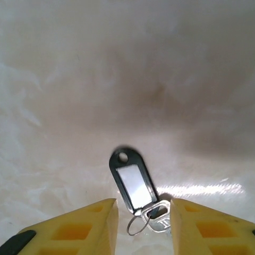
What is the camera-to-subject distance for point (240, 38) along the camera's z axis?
0.088 metres

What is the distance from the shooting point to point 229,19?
0.088m

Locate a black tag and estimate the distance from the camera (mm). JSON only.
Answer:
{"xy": [135, 183], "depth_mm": 129}

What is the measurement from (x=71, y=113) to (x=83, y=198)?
0.204ft

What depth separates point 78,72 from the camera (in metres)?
0.121

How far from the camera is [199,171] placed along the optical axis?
0.114 m

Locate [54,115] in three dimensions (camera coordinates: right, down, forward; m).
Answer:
(-0.046, -0.008, 0.136)

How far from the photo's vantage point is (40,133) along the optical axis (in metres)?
0.145

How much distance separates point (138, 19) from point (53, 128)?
85mm

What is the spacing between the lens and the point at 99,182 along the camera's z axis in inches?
5.54

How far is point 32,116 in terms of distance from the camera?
5.64 inches

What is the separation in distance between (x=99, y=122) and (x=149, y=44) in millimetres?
53

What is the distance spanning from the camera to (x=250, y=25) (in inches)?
3.37

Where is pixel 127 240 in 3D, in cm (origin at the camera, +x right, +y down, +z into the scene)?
(0.0, 8.1, 14.9)

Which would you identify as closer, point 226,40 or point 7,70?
point 226,40

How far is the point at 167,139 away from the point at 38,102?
0.085m

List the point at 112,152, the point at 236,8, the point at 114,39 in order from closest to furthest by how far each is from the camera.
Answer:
the point at 236,8 → the point at 114,39 → the point at 112,152

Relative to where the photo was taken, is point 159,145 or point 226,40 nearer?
point 226,40
